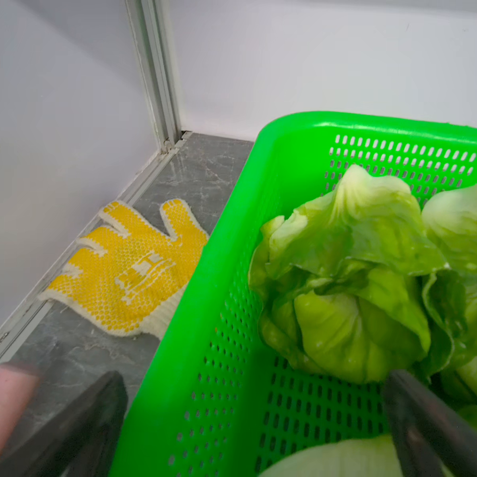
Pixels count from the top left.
In the wrist image, what vertical offset does the green perforated basket at <226, 411> have from the end effector's pointing axis?
Answer:
7.0 cm down
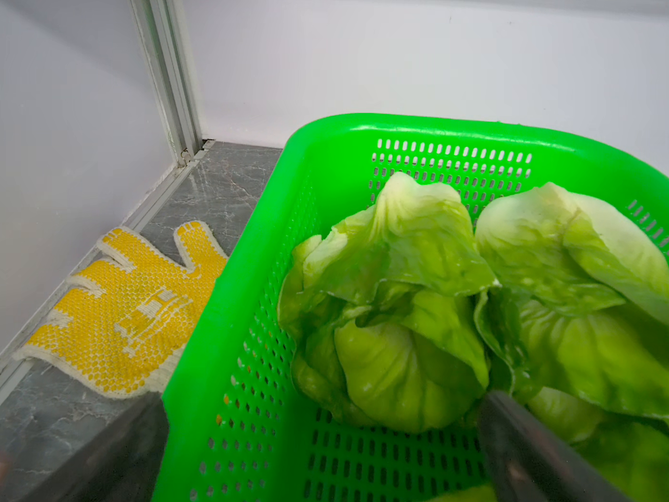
In the wrist image, what vertical offset does the green basket at <259, 458> have from the end effector's pointing axis?
Answer:
6.9 cm down
